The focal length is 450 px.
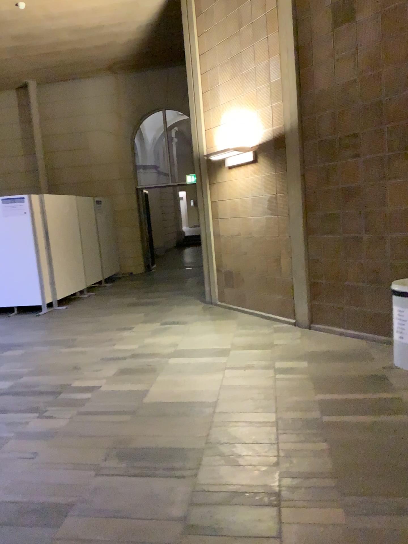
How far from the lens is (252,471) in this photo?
2502 mm

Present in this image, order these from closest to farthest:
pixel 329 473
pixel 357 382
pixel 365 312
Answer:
pixel 329 473, pixel 357 382, pixel 365 312

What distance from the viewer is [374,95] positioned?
13.8ft

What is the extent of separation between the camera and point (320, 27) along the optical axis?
4582 mm

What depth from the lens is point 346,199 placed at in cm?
461

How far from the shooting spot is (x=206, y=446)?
2809 mm

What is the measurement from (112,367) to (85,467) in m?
1.72

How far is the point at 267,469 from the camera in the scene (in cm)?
251

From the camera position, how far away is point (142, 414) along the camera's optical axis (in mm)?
3309

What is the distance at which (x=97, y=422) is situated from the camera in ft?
10.6

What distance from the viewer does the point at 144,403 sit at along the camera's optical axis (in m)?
3.49

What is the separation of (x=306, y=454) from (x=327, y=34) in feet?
13.0

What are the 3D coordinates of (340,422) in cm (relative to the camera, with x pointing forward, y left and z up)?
(296, -90, -103)

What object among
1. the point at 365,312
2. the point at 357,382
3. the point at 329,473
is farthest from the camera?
the point at 365,312

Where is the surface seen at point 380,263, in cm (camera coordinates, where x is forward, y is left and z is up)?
(443, -174, 2)

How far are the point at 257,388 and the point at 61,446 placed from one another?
1.54 metres

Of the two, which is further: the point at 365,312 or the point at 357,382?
the point at 365,312

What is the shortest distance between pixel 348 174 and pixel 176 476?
3.34 metres

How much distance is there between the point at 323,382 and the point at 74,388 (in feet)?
6.88

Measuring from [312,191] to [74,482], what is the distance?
3.67m

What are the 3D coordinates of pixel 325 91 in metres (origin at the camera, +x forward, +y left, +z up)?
(4.63, -1.25, 1.79)
